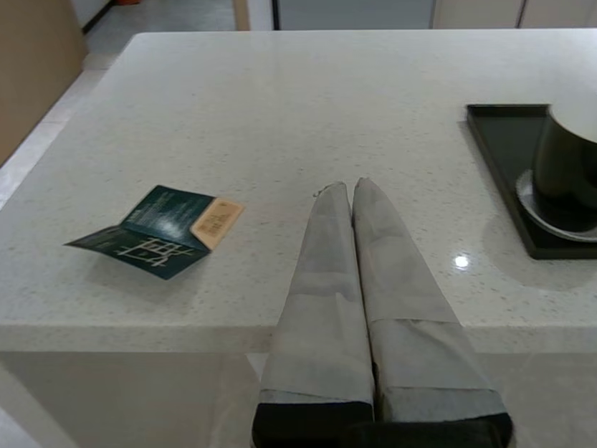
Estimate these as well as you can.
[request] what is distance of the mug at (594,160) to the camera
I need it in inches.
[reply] around 13.4 inches
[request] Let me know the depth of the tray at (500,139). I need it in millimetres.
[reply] around 517 millimetres
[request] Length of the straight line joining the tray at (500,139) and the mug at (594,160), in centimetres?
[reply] around 18.4 centimetres
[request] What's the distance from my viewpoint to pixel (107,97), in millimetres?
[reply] around 618 millimetres
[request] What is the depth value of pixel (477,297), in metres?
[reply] around 0.361 metres
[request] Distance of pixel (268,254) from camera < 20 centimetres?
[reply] no
